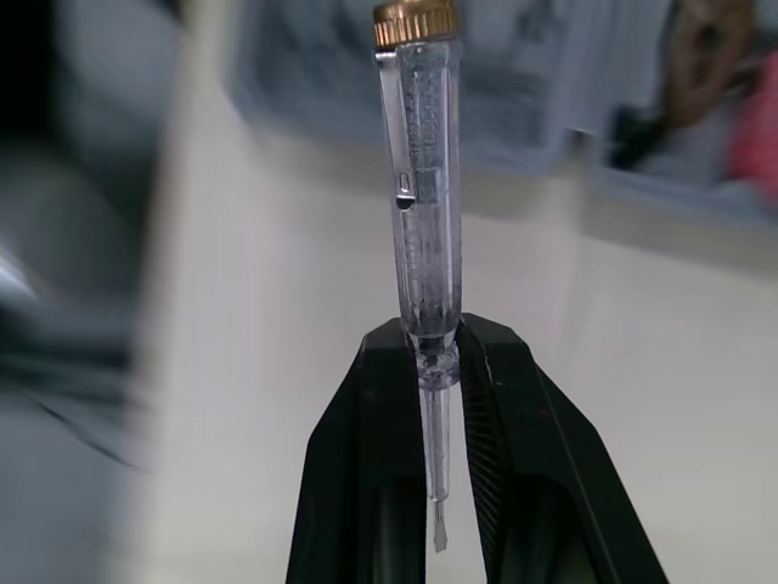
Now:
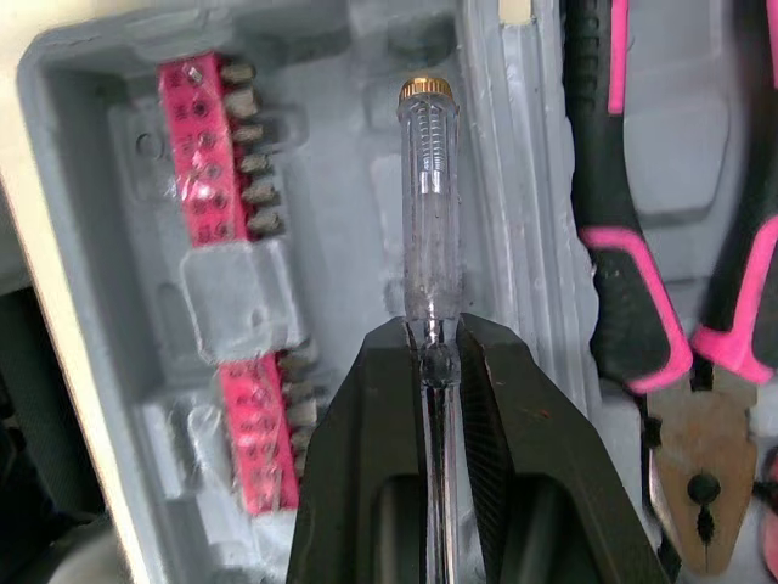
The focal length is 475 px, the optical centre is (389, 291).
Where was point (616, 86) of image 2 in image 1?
out of view
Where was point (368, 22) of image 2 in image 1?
out of view
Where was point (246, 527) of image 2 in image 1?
out of view
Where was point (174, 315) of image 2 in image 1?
out of view
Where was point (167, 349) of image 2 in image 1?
out of view
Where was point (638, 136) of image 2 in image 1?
out of view
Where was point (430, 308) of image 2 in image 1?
moved
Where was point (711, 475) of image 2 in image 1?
[720, 31]
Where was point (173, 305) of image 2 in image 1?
out of view
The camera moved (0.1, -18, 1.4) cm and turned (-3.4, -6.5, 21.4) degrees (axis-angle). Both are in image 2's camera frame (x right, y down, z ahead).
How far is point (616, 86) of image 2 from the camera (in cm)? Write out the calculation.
Same point in image 1: out of view, so can't triangulate
Depth ~ 10.9 cm
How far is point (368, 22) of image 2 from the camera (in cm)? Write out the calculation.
Same point in image 1: out of view, so can't triangulate
Depth ~ 11.1 cm
